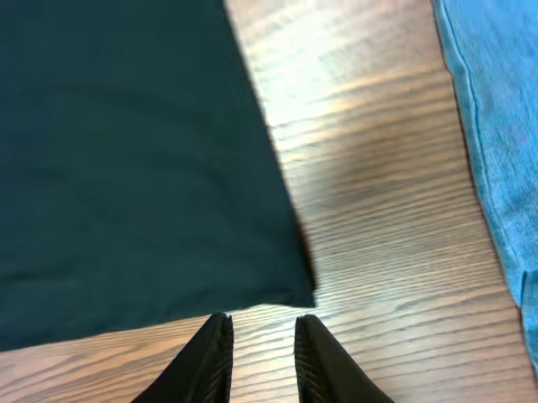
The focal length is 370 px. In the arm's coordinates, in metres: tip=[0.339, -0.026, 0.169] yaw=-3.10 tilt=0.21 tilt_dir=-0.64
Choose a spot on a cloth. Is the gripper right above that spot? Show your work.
Cloth: at (532, 50)
Going straight down, the gripper lands at: (304, 179)
Gap right in the picture ≈ 0.125 m
Gap up in the picture ≈ 0.084 m
Picture right, in the arm's axes = (cos(yaw), sin(yaw)) = (cos(-3.10), sin(-3.10)) = (-0.999, -0.042)
Picture up, in the arm's axes = (-sin(yaw), cos(yaw)) = (0.042, -0.999)
Move = gap right * picture right + gap up * picture up = 0.125 * (-0.999, -0.042) + 0.084 * (0.042, -0.999) = (-0.121, -0.089) m
Target = tip + move = (0.339, -0.026) + (-0.121, -0.089) = (0.218, -0.115) m
Length of the move = sqrt((-0.121)^2 + (-0.089)^2) = 0.150 m
Lined up (within 0.02 m)? 0.150 >= 0.02, so no
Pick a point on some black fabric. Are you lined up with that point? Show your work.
Black fabric: at (102, 222)
Going straight down, the gripper lands at: (304, 179)
Gap right in the picture ≈ -0.165 m
Gap up in the picture ≈ -0.045 m
Picture right, in the arm's axes = (cos(yaw), sin(yaw)) = (cos(-3.10), sin(-3.10)) = (-0.999, -0.042)
Picture up, in the arm's axes = (-sin(yaw), cos(yaw)) = (0.042, -0.999)
Move = gap right * picture right + gap up * picture up = -0.165 * (-0.999, -0.042) + (-0.045) * (0.042, -0.999) = (0.163, 0.052) m
Target = tip + move = (0.339, -0.026) + (0.163, 0.052) = (0.502, 0.026) m
Length of the move = sqrt(0.163^2 + 0.052^2) = 0.171 m
Lined up (within 0.02 m)? 0.171 >= 0.02, so no
